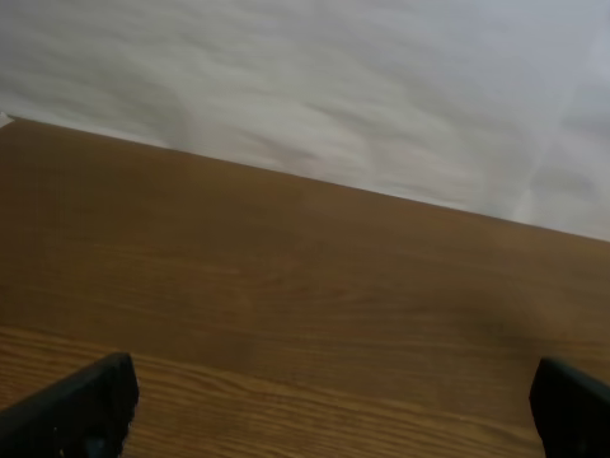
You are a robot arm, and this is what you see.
[request] Check: the point at (x=435, y=243) nearer than 20 cm to camera? Return a boolean.
[reply] false
[request] Check: the white wall near (x=311, y=88) nearer than 100 cm to camera? Return a boolean.
[reply] true
[request] Check: the point at (x=492, y=275) nearer than 100 cm to camera? Return a boolean.
[reply] true
[request] Check: the point at (x=273, y=222) nearer than 23 cm to camera? Return a boolean.
[reply] false
[request] Check: the point at (x=24, y=141) nearer than 100 cm to camera? Return a boolean.
[reply] true
[request] Check: the point at (x=233, y=163) nearer than 40 cm to camera? Return a boolean.
[reply] false
[request] i need the depth for the point at (x=580, y=129)
Tell me briefly.
[reply] Looks like 55.1 cm.
